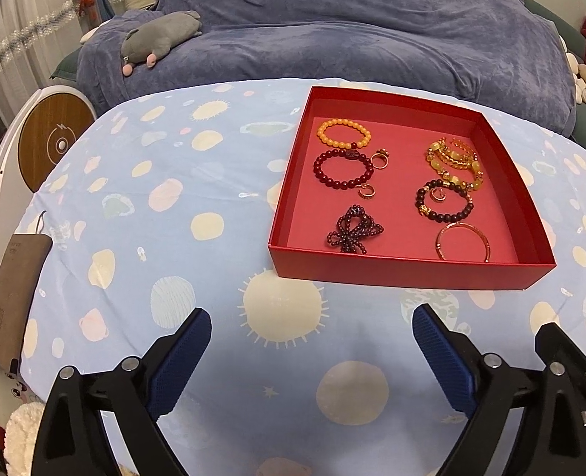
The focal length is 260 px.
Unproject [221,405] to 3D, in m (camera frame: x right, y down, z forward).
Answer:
(-0.054, 0.121, 0.156)

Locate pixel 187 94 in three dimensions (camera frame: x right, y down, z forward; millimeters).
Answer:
(-213, -279, 431)

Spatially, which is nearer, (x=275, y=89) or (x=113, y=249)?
(x=113, y=249)

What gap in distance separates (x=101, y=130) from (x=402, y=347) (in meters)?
0.630

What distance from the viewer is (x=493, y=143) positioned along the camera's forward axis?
23.7 centimetres

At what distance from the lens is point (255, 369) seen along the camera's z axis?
0.171 m

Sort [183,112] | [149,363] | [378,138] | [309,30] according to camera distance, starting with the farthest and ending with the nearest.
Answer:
[309,30]
[183,112]
[378,138]
[149,363]

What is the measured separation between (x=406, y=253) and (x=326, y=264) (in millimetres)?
83

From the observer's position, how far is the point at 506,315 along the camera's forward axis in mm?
167

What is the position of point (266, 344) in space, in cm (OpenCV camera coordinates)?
(-2.0, 7.9, 18.1)

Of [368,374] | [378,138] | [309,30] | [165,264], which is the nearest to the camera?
[368,374]

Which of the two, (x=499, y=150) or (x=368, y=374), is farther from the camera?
(x=499, y=150)

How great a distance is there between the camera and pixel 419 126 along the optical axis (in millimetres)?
307

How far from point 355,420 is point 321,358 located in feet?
0.177

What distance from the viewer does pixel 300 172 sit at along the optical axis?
263 millimetres

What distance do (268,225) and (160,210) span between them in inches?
5.00

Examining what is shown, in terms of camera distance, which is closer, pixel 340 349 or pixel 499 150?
pixel 340 349

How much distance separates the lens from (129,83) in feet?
2.559

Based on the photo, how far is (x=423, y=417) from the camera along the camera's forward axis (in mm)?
137

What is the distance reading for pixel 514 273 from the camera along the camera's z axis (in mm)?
151

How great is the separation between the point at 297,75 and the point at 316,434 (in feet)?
2.919

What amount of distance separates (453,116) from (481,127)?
0.138 ft

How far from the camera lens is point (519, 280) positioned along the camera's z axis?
0.159 m
